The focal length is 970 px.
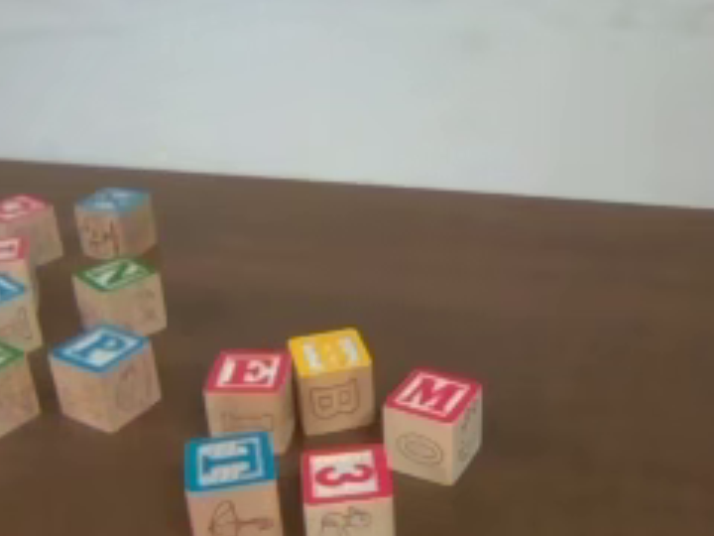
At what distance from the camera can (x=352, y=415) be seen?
408 mm

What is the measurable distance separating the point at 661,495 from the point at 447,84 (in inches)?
12.86

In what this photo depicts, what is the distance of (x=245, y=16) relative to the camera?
623mm

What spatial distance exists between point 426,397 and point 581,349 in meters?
0.12

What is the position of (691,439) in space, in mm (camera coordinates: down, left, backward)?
(73, -142, -393)

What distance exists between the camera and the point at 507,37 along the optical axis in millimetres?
588

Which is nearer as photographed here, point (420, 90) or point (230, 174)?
point (420, 90)

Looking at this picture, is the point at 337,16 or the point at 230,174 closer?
the point at 337,16

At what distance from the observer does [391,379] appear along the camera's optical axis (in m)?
0.45

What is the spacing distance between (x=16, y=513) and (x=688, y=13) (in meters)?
0.44

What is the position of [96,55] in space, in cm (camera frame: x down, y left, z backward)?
(-13.8, 16.5, -66.0)

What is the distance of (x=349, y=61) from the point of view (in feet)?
2.03

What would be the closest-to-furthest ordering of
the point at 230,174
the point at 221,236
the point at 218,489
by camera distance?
1. the point at 218,489
2. the point at 221,236
3. the point at 230,174

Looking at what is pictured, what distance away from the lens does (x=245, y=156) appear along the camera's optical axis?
669 millimetres

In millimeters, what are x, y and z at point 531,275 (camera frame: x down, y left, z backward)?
(4, -99, -534)

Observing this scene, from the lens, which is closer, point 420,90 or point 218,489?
point 218,489

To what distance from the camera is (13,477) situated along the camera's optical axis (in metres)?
0.40

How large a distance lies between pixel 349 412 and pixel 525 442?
7.5 cm

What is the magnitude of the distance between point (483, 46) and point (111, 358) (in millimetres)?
306

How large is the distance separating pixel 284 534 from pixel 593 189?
35.1 cm

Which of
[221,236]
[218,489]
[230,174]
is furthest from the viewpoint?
[230,174]

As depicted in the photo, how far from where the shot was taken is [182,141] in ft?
2.21

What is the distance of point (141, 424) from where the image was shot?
427 millimetres
